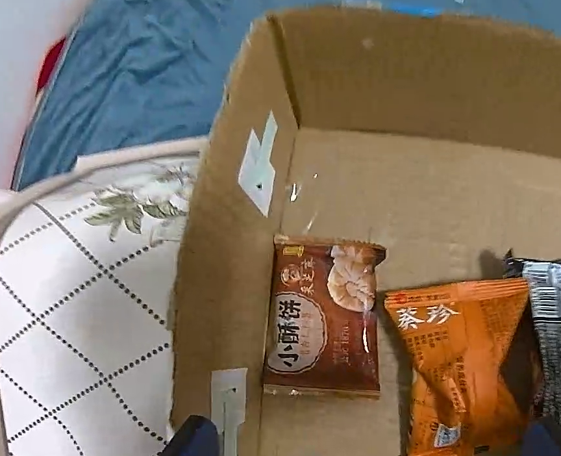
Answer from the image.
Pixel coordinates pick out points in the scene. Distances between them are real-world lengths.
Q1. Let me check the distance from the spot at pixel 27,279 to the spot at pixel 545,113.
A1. A string stretched from the spot at pixel 27,279 to the spot at pixel 545,113 would measure 33.7 centimetres.

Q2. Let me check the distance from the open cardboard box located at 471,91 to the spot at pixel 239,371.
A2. A string stretched from the open cardboard box located at 471,91 to the spot at pixel 239,371 would measure 19.5 centimetres.

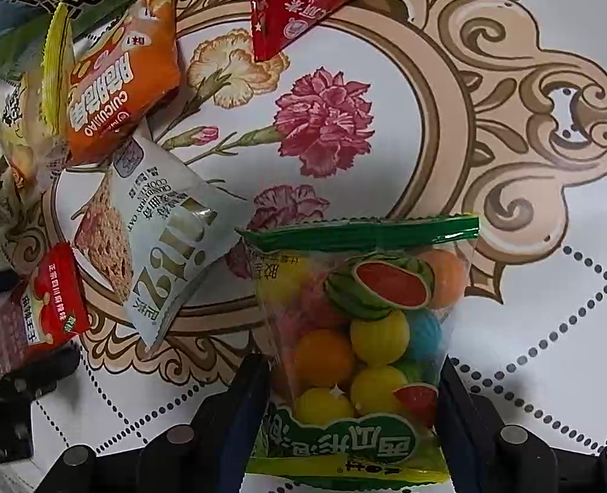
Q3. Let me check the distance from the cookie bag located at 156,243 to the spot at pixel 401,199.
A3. A string stretched from the cookie bag located at 156,243 to the spot at pixel 401,199 would measure 10.3 centimetres.

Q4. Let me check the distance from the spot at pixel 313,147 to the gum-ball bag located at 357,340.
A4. A string stretched from the spot at pixel 313,147 to the gum-ball bag located at 357,340 would measure 8.7 centimetres.

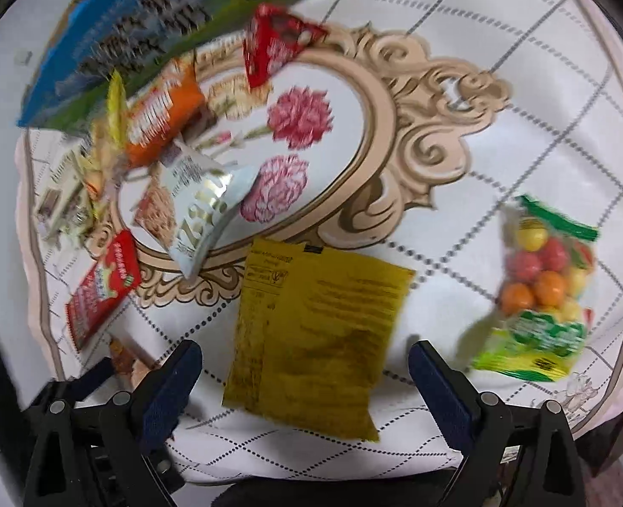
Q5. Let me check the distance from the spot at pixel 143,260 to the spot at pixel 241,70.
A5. A string stretched from the spot at pixel 143,260 to the spot at pixel 241,70 would measure 17.5 centimetres.

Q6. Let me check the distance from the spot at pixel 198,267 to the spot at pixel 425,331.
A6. A string stretched from the spot at pixel 198,267 to the spot at pixel 425,331 would measure 14.7 centimetres.

